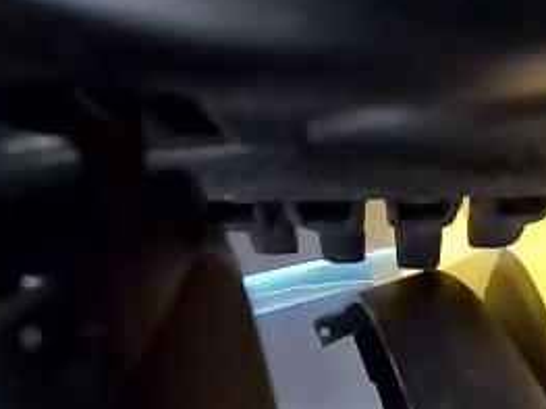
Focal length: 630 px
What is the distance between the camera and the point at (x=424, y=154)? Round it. 0.07 m.
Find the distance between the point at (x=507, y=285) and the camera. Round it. 0.17 m.
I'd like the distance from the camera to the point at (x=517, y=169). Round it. 0.07 m.
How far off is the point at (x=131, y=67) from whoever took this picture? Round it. 0.06 m.
